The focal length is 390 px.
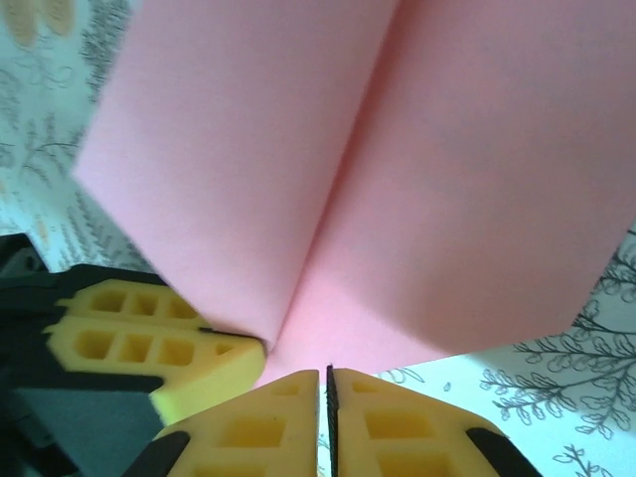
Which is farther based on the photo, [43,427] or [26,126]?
[26,126]

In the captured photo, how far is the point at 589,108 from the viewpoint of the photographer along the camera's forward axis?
2.75 inches

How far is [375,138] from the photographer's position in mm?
96

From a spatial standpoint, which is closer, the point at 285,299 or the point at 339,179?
the point at 339,179

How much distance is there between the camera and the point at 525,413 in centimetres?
9.3

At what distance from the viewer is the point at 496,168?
0.268ft

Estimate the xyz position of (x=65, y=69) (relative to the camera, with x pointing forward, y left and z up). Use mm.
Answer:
(174, 116, 77)

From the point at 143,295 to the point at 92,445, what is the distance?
4.7 centimetres

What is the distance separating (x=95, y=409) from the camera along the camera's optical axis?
10.4 cm

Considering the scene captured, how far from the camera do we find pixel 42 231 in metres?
0.249

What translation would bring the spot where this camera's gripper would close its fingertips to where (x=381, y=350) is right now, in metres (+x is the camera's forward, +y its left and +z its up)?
(0.021, -0.017, 0.003)

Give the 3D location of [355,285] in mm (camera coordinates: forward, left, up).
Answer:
(113, -10, -14)

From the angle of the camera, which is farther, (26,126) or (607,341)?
(26,126)

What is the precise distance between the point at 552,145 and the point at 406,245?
0.039 meters

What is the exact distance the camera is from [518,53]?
0.242 feet

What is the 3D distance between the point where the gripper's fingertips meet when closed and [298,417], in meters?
0.027

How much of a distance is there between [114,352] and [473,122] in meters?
0.115

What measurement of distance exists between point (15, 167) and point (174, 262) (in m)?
0.213

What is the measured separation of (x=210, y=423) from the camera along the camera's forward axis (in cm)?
6.5

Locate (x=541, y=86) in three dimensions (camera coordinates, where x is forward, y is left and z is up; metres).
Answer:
(0.073, -0.042, 0.029)

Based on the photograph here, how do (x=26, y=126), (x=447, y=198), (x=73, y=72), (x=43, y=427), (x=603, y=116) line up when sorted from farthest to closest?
1. (x=26, y=126)
2. (x=73, y=72)
3. (x=43, y=427)
4. (x=447, y=198)
5. (x=603, y=116)

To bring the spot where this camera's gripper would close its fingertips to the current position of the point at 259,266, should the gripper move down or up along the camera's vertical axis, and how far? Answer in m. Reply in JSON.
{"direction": "up", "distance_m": 0.027}

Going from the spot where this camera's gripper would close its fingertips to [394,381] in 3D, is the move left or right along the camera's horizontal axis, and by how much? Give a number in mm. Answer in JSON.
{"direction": "right", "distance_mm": 20}

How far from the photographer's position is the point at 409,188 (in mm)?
94

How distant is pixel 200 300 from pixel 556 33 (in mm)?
108

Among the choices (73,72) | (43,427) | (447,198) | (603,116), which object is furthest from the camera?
(73,72)

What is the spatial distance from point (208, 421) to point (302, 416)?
16mm
